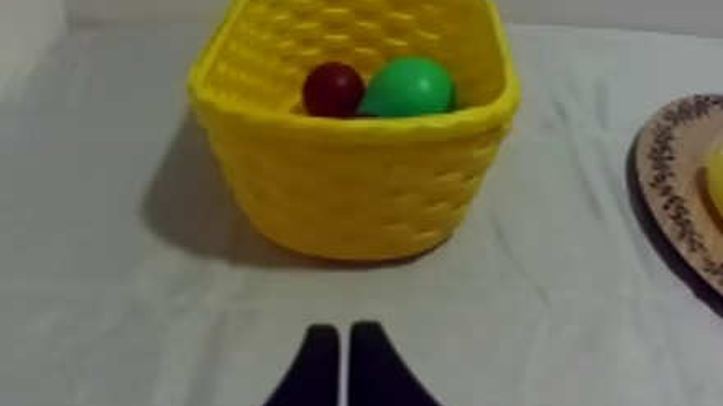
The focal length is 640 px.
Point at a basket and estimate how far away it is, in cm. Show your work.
Location: (354, 188)
Edges: (196, 113), (513, 113)
Span in pixels = 513 - 196 = 317 px
True span ≈ 16.8 cm
Distance from the camera = focal length · true span / span in pixels = 640 · 16.8 / 317 = 33.9 cm
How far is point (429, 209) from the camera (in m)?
0.355
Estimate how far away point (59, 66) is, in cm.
61.8
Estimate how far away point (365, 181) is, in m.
0.331
